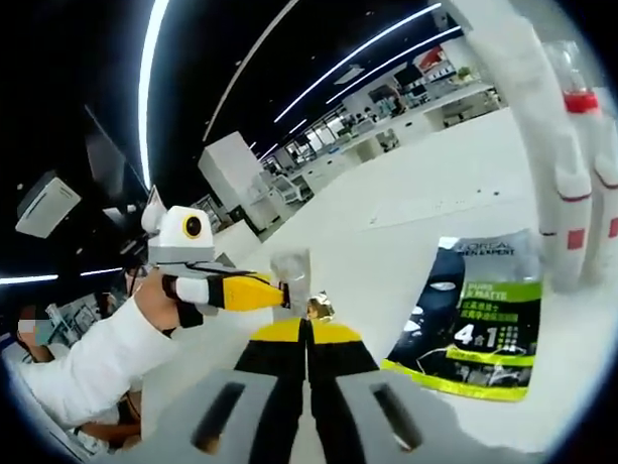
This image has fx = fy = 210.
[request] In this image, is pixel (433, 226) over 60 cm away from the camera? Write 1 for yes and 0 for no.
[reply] 0
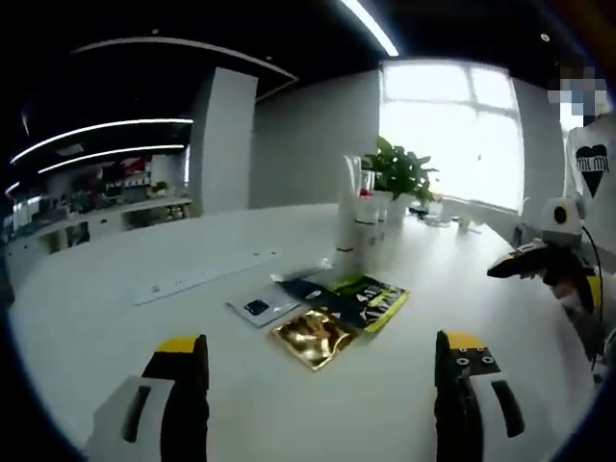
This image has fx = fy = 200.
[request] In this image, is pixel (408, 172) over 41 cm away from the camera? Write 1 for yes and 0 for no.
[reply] 1
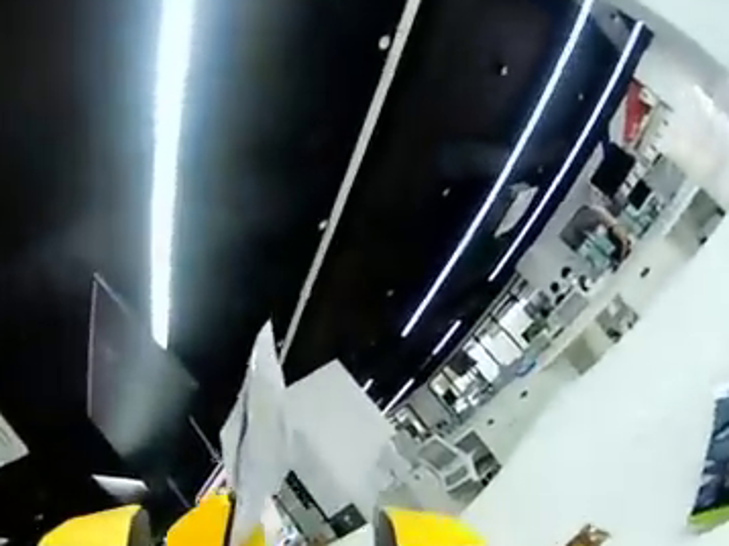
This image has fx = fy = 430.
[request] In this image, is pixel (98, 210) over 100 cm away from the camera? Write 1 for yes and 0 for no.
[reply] 1
